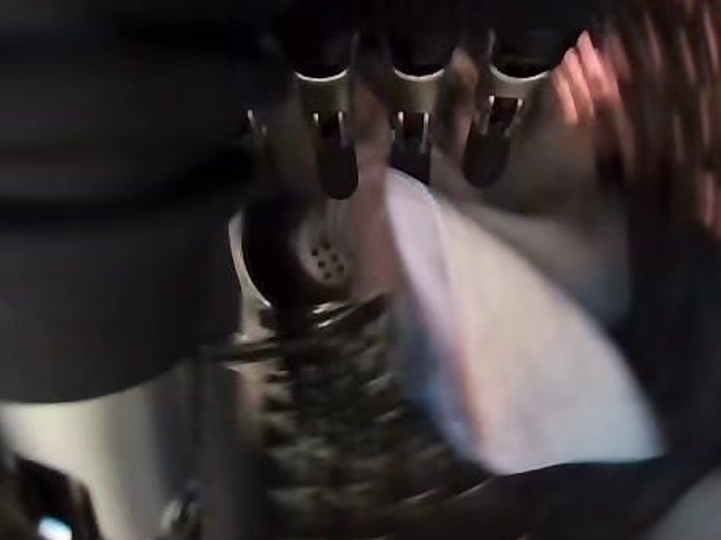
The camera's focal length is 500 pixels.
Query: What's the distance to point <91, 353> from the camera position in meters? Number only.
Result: 0.061
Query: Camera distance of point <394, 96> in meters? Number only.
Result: 0.149
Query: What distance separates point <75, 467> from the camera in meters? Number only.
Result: 0.066
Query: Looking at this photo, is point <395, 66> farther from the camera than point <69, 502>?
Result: Yes.
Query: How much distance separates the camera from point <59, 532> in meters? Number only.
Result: 0.070
